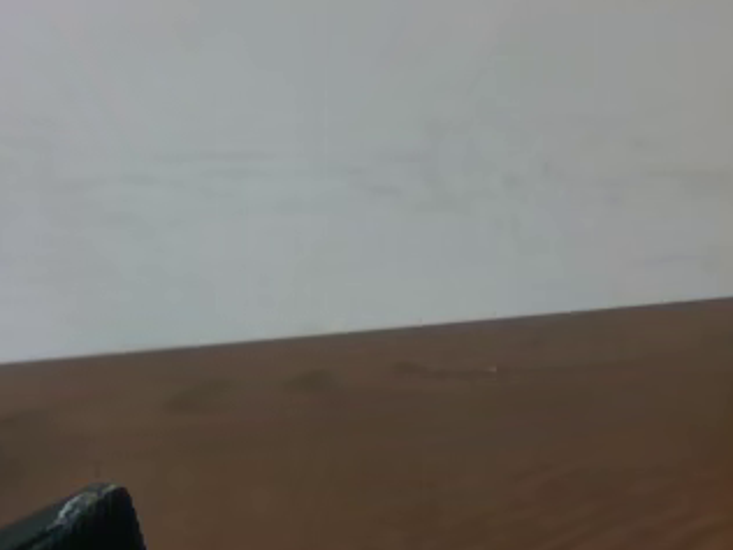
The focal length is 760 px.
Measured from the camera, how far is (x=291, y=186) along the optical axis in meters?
0.604

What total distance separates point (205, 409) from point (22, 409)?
123 mm

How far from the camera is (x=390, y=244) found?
2.086ft

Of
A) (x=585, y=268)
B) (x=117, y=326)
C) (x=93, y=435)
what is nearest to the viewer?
(x=93, y=435)

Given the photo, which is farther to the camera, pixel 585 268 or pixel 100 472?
pixel 585 268

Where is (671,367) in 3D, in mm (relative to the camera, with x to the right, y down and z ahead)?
(249, 76, 584)

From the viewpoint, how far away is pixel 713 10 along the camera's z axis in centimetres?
60.9

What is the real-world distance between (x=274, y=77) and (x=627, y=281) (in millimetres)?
365

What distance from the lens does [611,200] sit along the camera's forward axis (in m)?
0.654

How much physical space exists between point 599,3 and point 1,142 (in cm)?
45.5

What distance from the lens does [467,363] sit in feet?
1.980

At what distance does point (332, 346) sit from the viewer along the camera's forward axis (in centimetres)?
63.7

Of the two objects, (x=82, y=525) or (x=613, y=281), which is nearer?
(x=82, y=525)

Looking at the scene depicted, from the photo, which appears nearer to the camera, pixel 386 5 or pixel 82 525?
pixel 82 525

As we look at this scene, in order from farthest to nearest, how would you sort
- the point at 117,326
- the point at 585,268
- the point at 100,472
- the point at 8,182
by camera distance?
the point at 585,268, the point at 117,326, the point at 8,182, the point at 100,472

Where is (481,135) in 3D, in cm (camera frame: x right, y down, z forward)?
(9.6, -11.5, 61.4)

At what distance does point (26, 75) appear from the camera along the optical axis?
0.544 meters

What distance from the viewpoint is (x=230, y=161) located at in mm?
588

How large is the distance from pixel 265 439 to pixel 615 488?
0.746ft

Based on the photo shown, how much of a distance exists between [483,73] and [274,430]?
0.316m

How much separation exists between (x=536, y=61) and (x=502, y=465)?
1.069 ft

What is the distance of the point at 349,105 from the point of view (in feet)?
1.930

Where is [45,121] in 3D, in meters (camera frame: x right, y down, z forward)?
(-0.215, -0.105, 0.556)
